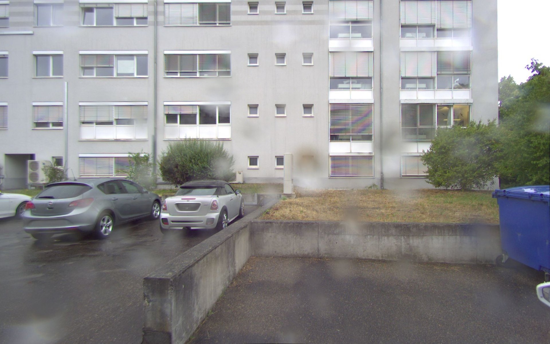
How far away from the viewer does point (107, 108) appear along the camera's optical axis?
17.4m

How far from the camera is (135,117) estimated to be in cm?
2089

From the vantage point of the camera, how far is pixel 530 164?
898cm

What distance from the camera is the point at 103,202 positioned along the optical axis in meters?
7.15

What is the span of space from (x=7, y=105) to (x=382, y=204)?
73.0 ft

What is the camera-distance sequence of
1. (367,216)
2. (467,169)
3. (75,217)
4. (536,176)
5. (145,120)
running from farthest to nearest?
(145,120)
(467,169)
(536,176)
(75,217)
(367,216)

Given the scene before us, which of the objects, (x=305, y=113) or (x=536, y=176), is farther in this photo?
(x=305, y=113)

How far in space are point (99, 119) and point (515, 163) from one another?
20.8m

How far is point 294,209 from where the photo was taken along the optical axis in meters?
6.87

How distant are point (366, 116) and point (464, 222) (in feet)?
48.7

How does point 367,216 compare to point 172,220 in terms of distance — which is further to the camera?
point 172,220

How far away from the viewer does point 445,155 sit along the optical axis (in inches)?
509

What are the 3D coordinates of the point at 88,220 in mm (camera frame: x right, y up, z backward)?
(-4437, -1040, -6634)

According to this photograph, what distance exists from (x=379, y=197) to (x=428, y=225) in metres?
5.35

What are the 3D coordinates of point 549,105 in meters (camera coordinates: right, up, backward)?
(7.41, 1.78, -7.66)

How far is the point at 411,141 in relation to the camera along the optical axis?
1740 cm

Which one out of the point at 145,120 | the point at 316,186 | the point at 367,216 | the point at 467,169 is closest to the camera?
the point at 367,216

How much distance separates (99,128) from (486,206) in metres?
19.6

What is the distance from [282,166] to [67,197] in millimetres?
6822

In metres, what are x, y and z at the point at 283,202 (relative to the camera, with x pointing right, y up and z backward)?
(0.18, -0.82, -8.50)

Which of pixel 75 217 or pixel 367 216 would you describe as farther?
pixel 75 217

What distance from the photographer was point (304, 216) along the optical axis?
6.08 m

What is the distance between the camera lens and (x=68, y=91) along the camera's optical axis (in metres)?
17.4
